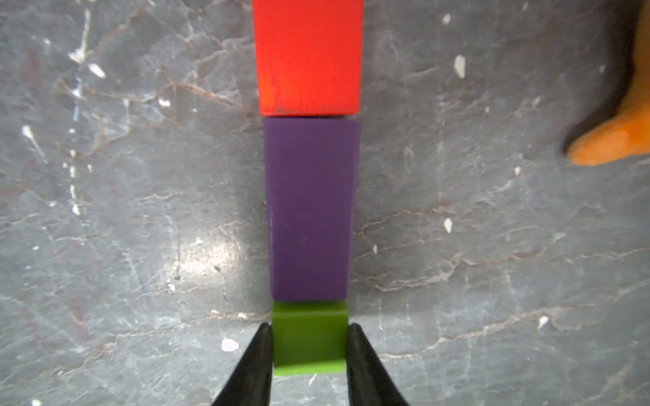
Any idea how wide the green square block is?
1.1 in
